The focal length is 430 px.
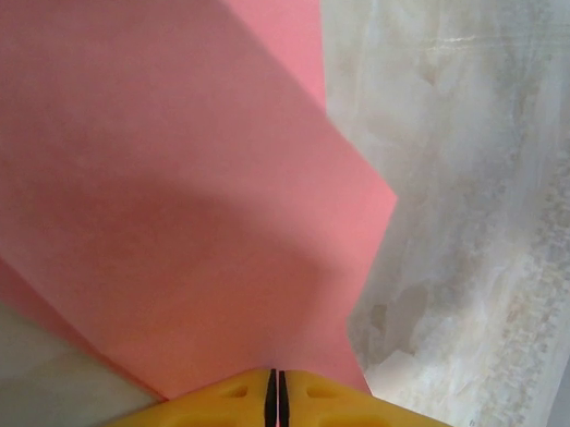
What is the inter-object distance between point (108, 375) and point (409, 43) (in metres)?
0.098

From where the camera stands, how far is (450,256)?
0.161 metres

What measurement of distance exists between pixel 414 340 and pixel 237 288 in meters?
0.097

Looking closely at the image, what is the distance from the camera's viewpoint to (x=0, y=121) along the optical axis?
4.8 centimetres

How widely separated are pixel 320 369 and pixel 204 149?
0.216ft

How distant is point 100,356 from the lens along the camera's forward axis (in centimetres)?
6.3

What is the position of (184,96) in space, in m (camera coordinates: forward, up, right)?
(0.065, 0.018, -0.015)

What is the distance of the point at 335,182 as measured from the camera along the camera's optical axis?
9.8 centimetres

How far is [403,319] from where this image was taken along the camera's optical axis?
0.143 metres

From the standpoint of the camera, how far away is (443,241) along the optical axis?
15.2 cm

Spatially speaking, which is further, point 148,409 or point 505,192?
point 505,192

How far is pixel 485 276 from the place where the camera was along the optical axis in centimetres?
20.0

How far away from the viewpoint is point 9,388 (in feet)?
0.178

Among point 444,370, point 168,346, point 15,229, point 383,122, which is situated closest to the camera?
point 15,229

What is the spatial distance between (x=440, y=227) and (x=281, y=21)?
0.098 metres

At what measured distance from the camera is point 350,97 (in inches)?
3.74

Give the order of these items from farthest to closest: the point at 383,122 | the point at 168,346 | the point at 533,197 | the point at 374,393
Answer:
the point at 533,197 → the point at 374,393 → the point at 383,122 → the point at 168,346

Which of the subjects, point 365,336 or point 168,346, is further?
point 365,336

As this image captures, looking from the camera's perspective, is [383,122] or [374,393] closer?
[383,122]

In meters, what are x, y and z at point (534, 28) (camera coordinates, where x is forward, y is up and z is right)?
(0.172, 0.072, 0.098)

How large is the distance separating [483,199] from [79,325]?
159 millimetres

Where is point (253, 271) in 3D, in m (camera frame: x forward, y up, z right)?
(0.084, -0.011, -0.006)

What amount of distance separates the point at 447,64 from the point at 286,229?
7.4 centimetres
